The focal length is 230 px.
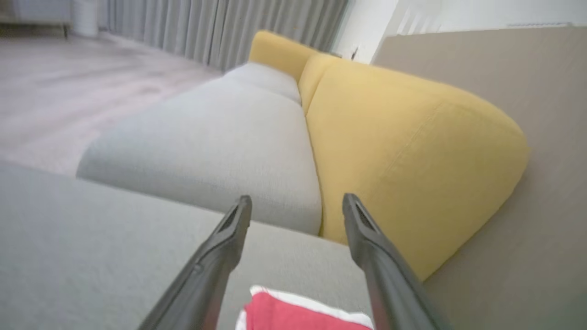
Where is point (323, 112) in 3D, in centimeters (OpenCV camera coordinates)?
(13.1, -30.9, 98.7)

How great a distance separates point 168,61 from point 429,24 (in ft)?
8.728

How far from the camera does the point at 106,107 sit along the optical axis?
1.264m

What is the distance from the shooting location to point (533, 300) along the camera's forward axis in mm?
381

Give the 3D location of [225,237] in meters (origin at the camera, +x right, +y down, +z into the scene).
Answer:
(-0.025, 0.020, 0.081)

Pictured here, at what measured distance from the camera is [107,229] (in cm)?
27.0

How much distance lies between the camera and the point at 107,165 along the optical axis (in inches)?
17.93

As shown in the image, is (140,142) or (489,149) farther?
(140,142)

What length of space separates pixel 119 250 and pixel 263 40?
103.06 inches

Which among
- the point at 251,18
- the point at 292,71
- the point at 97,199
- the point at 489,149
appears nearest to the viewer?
the point at 97,199

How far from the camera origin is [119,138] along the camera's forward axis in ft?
1.601

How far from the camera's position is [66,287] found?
0.658ft

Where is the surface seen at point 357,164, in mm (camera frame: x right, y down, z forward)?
(147, -43, 520)

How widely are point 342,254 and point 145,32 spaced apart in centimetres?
387.1

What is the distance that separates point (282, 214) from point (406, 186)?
26.9 cm

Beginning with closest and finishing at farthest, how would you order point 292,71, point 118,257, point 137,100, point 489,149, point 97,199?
point 118,257 < point 97,199 < point 489,149 < point 137,100 < point 292,71

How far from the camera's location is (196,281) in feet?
0.210

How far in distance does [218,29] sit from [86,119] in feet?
8.196

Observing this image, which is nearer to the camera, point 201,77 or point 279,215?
point 279,215

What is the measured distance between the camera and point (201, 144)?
554 millimetres

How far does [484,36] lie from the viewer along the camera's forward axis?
2.179ft

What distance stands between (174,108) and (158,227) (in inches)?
19.69

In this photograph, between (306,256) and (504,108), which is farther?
(504,108)
